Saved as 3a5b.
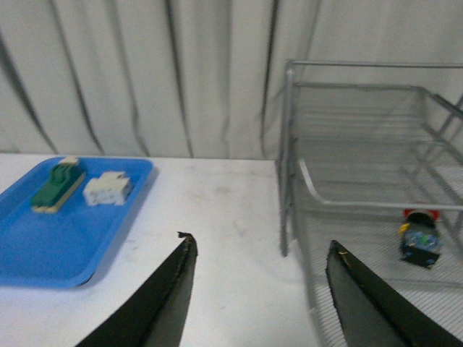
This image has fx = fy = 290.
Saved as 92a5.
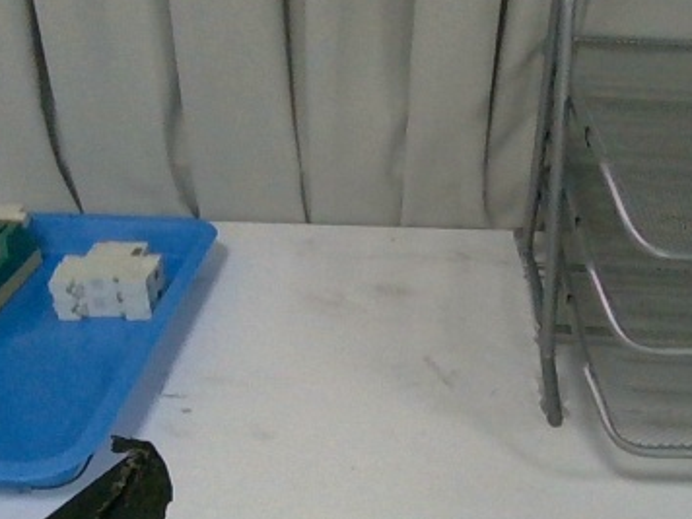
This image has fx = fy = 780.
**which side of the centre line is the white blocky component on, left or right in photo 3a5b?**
left

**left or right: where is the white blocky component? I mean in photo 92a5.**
left

